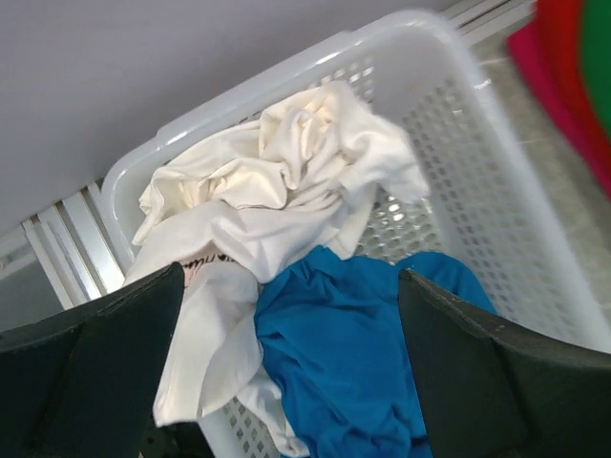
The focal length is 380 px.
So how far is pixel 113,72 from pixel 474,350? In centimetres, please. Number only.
23.6
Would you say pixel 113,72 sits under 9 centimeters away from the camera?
No
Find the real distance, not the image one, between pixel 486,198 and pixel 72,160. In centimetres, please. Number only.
31.9
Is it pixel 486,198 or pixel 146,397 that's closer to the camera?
pixel 146,397
